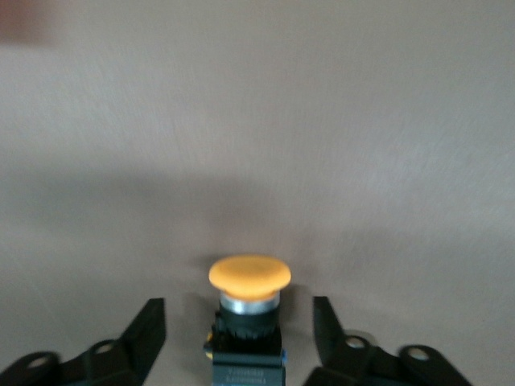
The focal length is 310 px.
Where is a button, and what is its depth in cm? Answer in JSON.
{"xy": [249, 274], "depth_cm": 14.4}
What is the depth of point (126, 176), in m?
0.17
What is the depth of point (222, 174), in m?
0.17
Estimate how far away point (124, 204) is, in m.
0.17
